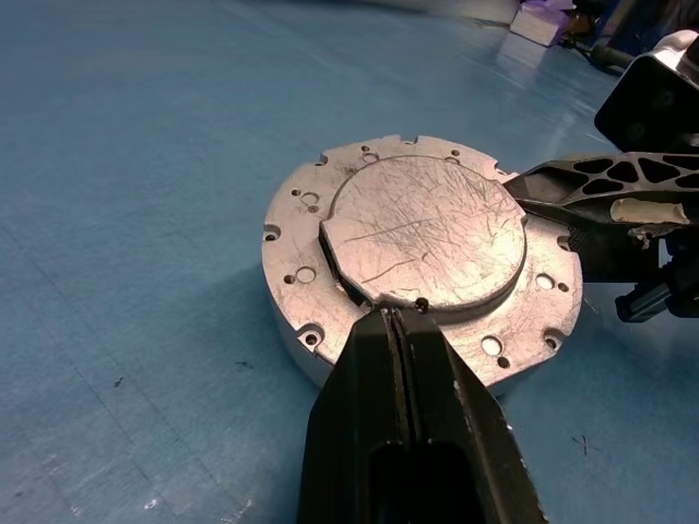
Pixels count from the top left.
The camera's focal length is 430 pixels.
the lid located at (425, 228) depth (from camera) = 12.3 cm
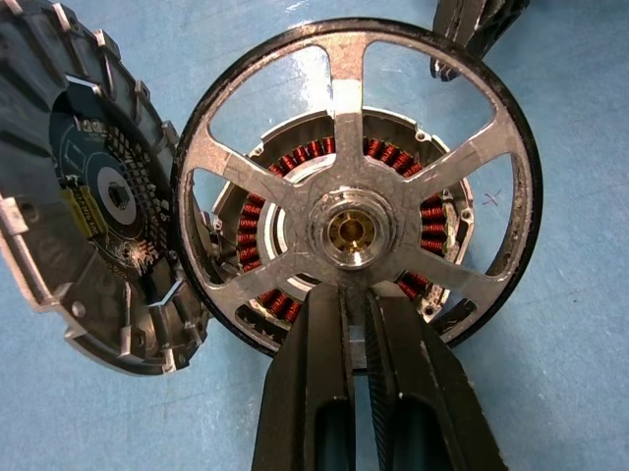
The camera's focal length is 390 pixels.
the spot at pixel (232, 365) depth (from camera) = 16.6 cm
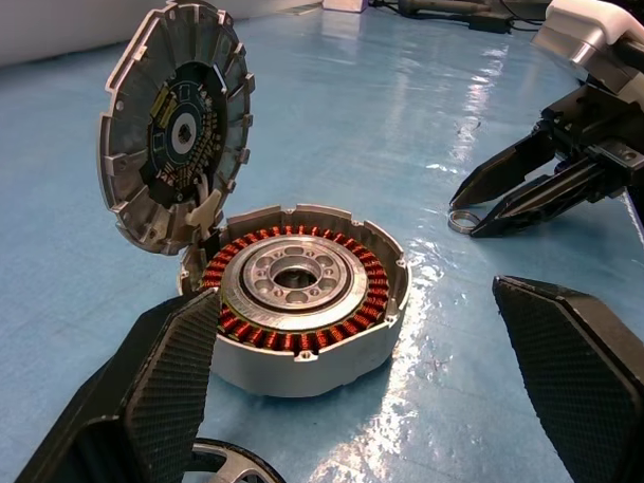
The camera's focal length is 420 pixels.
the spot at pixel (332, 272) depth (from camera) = 17.4 cm
